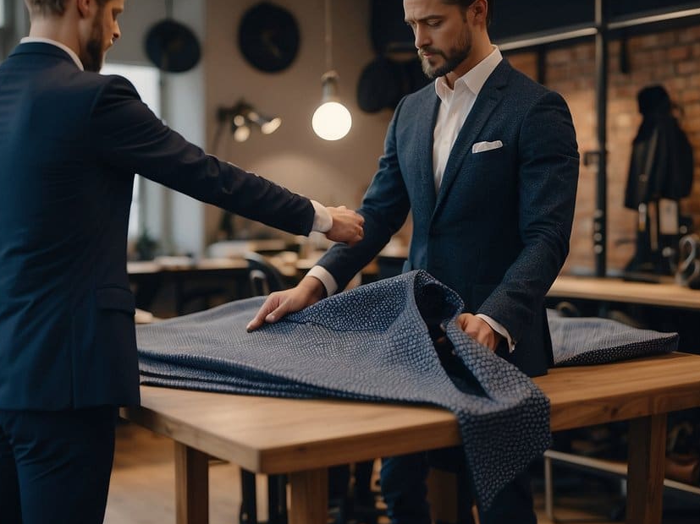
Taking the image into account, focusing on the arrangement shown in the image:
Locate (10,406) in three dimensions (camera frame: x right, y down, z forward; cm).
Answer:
(-59, 25, 161)

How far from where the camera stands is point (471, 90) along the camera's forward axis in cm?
212

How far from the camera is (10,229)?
1.61 meters

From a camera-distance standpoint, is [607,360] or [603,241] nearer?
[607,360]

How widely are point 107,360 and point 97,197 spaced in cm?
29

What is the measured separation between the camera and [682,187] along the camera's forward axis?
5.93 meters

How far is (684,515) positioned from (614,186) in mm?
3262

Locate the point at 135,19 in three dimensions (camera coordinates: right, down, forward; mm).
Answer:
(-1663, -1893, 7294)

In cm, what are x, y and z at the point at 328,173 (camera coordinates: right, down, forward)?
(-18, -73, 787)

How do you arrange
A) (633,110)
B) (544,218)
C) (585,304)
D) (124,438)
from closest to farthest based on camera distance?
(544,218) → (585,304) → (124,438) → (633,110)

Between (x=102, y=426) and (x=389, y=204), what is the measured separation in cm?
99

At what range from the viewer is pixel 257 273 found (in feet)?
12.1

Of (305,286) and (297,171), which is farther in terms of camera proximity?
(297,171)

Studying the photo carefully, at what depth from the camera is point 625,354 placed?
2164mm

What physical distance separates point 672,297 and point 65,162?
9.49 feet

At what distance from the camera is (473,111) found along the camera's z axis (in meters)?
2.05

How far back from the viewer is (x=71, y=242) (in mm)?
1596

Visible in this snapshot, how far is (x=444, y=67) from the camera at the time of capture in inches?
81.0

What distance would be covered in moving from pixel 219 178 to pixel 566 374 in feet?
2.70

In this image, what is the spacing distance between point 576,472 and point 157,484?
6.24 feet

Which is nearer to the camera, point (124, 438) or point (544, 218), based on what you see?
point (544, 218)

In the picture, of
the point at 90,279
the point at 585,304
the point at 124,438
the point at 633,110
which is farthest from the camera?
the point at 633,110

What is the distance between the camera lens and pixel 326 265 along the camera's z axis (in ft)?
7.15
